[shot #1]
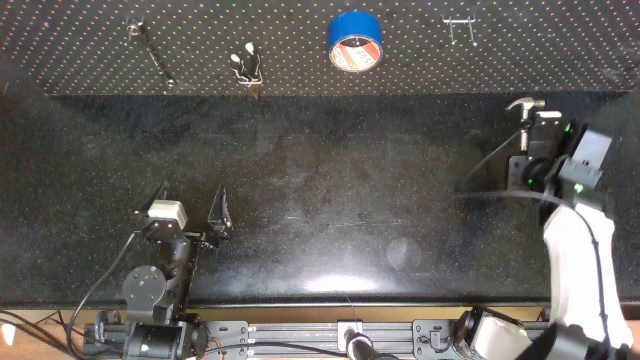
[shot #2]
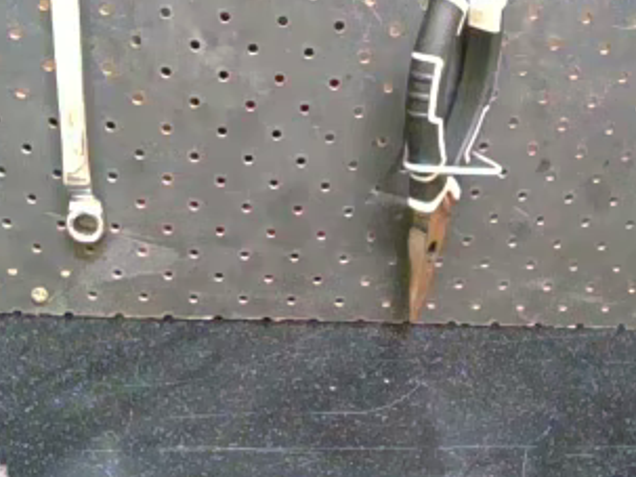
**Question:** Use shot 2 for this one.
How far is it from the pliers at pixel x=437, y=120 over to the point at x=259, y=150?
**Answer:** 87 millimetres

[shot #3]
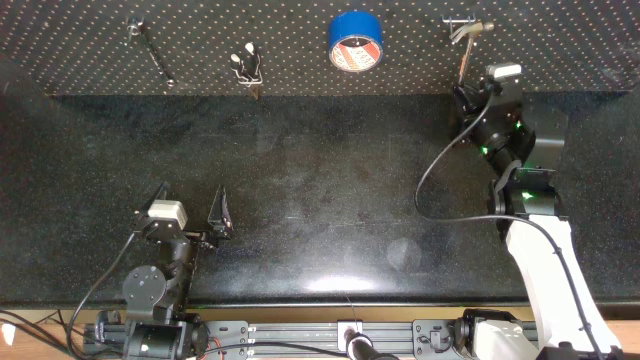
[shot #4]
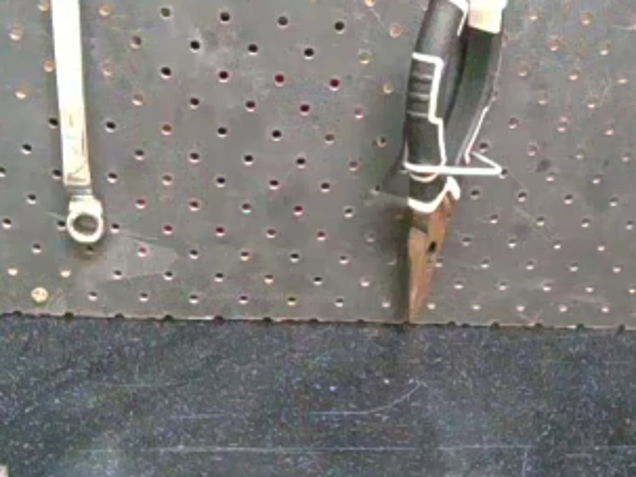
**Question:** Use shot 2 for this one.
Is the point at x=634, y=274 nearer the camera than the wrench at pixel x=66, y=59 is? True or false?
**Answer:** False

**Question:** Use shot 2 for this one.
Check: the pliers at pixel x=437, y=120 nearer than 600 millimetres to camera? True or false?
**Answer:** True

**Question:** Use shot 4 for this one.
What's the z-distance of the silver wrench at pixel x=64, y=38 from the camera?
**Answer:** 298 millimetres

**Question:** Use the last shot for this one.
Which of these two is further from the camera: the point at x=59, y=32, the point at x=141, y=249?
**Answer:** The point at x=141, y=249

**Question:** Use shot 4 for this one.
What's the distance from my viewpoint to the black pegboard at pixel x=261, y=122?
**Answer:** 325 millimetres

